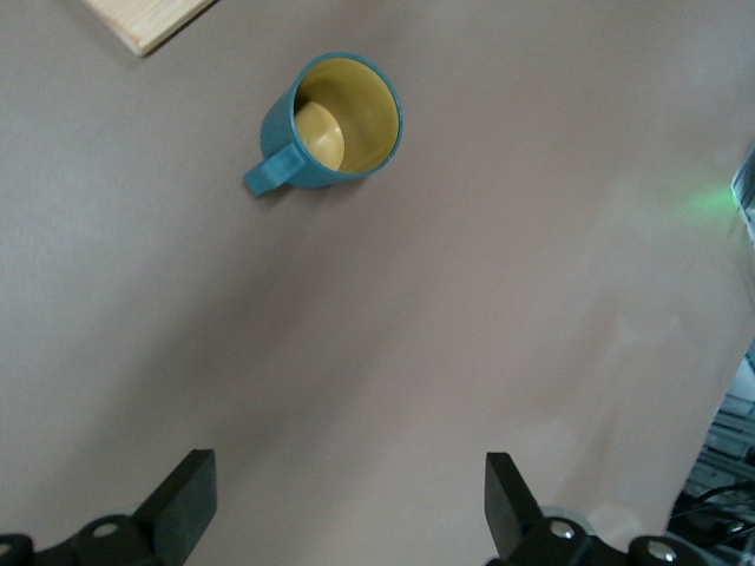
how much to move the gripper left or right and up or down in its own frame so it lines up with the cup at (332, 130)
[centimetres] Left: 3.2 centimetres and up: 17.6 centimetres
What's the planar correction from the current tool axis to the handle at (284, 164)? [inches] Left: 2.1 inches and up: 5.2 inches
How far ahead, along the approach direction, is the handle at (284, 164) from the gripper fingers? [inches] 5.8 inches
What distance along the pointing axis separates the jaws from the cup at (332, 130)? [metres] 0.241 metres
